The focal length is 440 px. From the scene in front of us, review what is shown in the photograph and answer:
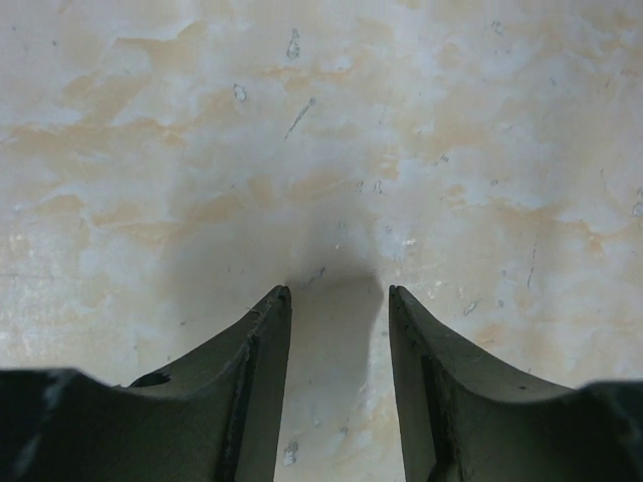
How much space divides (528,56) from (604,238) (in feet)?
0.260

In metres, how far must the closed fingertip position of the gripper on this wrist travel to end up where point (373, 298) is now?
0.016

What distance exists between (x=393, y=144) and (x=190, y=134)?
0.071 meters

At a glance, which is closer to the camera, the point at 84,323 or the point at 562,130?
the point at 84,323

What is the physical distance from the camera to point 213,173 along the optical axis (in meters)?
0.150

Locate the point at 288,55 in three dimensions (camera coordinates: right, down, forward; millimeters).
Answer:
(-11, -65, 152)

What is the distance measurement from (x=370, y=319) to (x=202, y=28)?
117 millimetres

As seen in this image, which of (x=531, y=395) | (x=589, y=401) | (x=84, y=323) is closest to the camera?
(x=589, y=401)

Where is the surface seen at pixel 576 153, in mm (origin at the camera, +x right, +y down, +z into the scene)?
(102, -35, 169)

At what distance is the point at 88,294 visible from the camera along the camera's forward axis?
0.145 metres

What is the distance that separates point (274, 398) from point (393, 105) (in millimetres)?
109

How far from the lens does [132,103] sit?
0.145 metres

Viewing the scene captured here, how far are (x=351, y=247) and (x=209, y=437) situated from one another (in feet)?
0.343

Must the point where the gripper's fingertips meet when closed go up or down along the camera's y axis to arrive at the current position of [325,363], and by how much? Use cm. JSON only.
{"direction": "down", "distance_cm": 2.5}

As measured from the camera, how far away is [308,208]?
15.5 cm

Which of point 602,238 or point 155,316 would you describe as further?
point 602,238

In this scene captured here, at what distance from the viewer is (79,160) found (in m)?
0.144

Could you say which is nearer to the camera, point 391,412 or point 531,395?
point 531,395

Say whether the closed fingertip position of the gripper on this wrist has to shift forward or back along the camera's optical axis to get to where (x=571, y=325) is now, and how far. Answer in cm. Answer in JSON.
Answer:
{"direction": "forward", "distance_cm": 2.2}

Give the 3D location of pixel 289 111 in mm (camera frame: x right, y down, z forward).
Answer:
(-11, -45, 153)

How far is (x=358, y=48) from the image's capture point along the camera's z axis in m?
0.156

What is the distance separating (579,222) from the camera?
0.170m

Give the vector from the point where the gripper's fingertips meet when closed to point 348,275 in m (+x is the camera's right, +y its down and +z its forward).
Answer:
(0.004, -0.007, 0.008)

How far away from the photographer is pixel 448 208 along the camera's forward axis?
0.162 meters

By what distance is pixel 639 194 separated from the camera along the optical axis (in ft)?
0.570

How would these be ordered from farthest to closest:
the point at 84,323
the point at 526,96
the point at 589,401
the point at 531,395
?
1. the point at 526,96
2. the point at 84,323
3. the point at 531,395
4. the point at 589,401

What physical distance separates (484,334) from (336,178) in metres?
0.083
